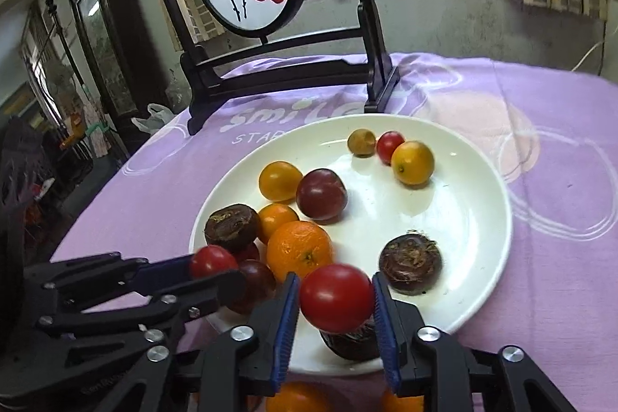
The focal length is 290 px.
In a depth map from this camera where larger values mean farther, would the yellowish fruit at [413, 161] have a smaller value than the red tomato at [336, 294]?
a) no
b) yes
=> a
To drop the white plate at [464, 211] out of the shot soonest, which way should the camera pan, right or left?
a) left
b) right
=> a
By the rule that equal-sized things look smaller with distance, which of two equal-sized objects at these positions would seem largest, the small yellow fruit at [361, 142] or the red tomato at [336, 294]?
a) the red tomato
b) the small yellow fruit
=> a
